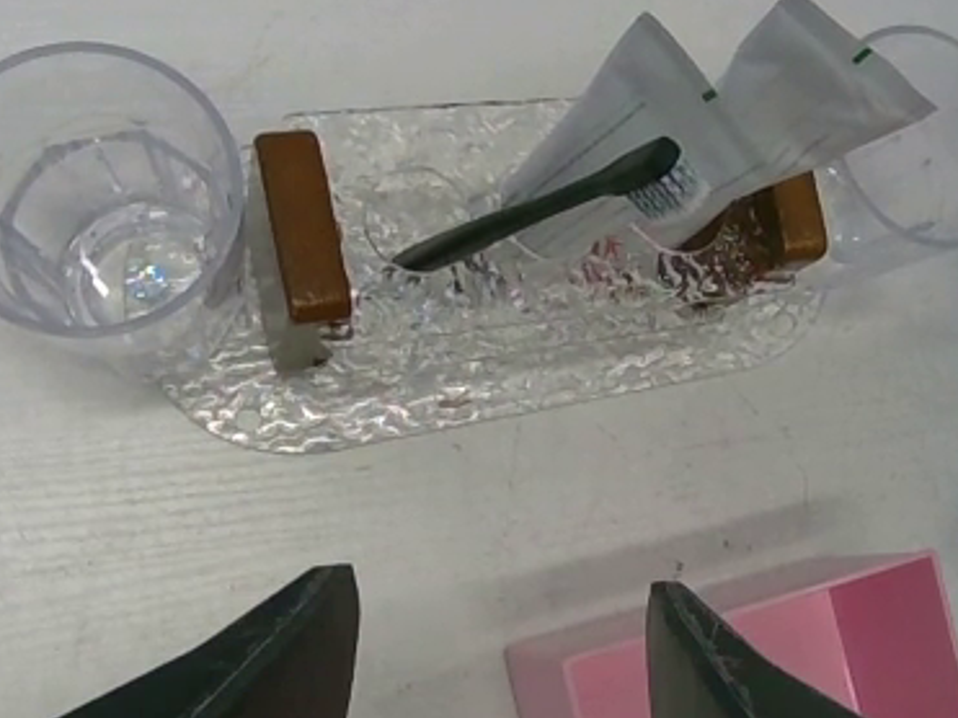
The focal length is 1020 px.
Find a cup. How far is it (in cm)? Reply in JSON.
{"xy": [930, 187], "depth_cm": 40.2}
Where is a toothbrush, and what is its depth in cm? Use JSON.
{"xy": [649, 174], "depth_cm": 21.6}
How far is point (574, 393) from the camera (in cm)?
41.0
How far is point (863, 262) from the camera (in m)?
0.389
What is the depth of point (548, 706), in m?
0.347
